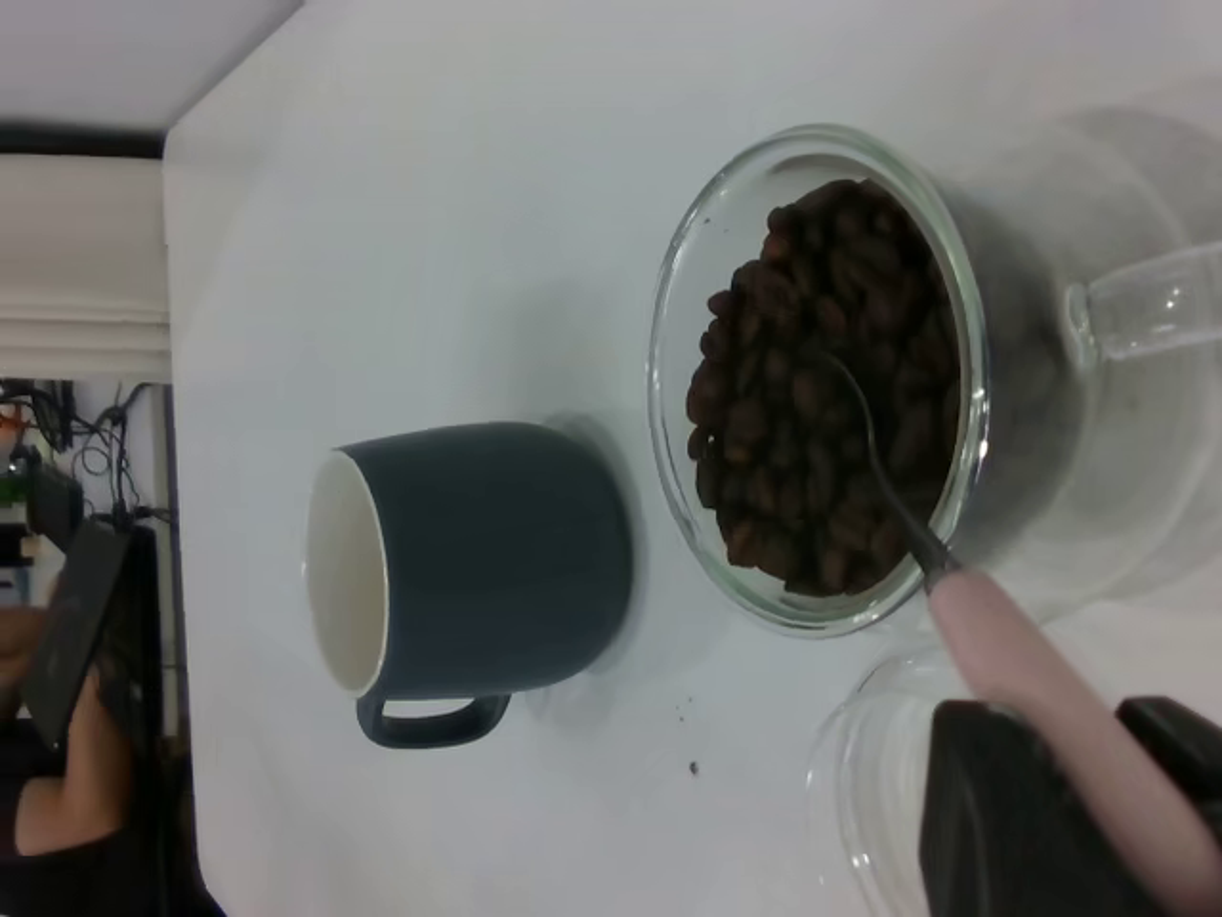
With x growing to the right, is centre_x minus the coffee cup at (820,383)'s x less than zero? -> Yes.
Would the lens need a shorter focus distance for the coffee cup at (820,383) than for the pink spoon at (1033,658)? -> No.
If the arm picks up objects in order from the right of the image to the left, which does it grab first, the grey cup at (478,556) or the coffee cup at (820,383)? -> The coffee cup.
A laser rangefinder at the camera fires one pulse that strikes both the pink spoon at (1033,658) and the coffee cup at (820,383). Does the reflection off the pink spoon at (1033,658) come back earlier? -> Yes.
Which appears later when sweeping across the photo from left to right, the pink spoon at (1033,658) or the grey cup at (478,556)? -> The pink spoon.
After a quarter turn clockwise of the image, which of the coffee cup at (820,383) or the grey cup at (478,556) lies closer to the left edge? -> The grey cup.
